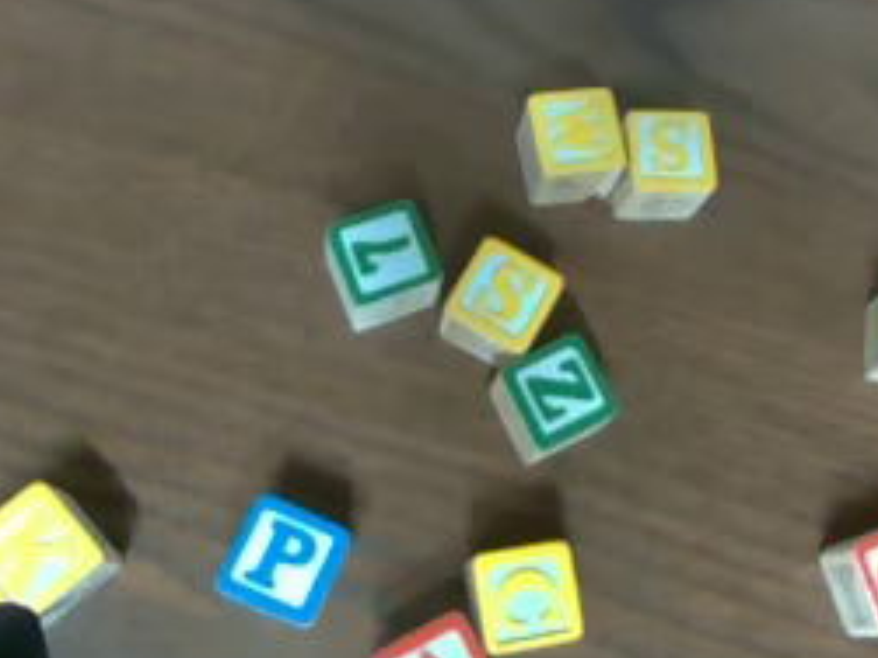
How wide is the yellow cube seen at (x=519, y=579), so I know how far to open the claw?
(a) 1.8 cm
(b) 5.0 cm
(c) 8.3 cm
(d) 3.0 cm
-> (d) 3.0 cm
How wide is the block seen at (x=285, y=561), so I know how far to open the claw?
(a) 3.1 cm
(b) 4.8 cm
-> (a) 3.1 cm
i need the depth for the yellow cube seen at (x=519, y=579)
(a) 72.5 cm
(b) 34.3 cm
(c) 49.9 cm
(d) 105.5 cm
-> (b) 34.3 cm
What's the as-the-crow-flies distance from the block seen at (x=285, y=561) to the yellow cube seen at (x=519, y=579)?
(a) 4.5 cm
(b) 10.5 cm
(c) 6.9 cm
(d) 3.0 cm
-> (c) 6.9 cm
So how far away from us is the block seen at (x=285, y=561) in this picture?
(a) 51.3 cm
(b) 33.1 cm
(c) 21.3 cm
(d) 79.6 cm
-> (b) 33.1 cm
